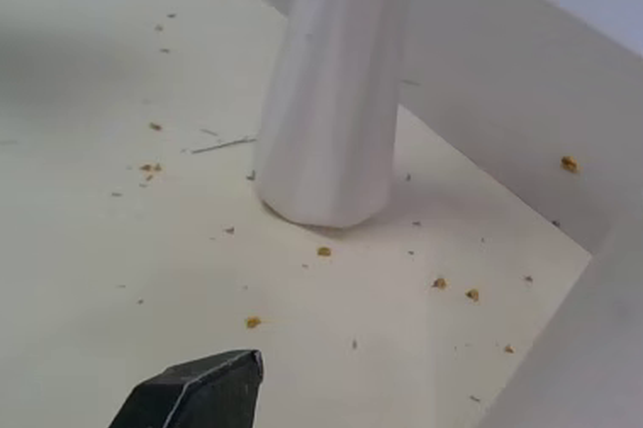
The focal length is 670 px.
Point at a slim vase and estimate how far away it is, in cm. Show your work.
Position in the image: (324, 157)
Edges: (279, 64), (397, 74)
Span in pixels = √((397 - 279)² + (74 - 64)²) = 118 px
Real span ≈ 5.7 cm
Distance = focal length · real span / span in pixels = 670 · 5.7 / 118 = 32.4 cm
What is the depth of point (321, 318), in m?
0.316
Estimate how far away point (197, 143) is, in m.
0.395
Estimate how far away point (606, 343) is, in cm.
18.3
